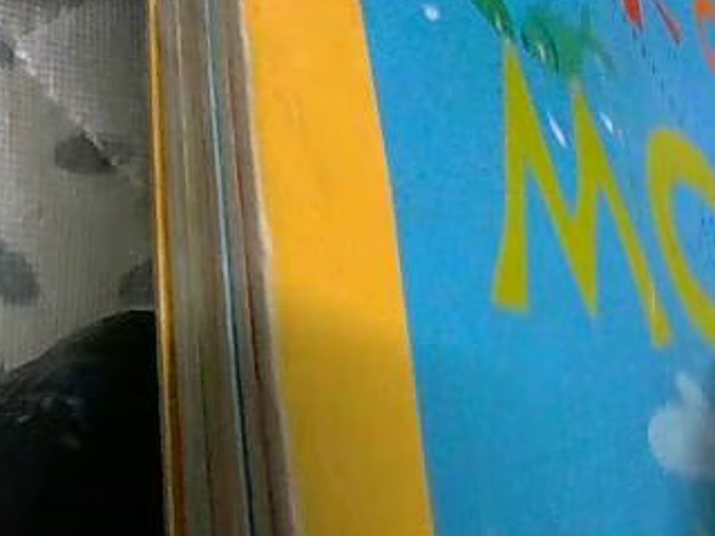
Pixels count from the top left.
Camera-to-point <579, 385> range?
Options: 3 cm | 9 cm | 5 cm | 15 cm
9 cm
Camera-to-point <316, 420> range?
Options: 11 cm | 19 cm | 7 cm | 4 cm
7 cm
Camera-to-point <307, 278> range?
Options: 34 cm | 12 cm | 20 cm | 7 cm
7 cm
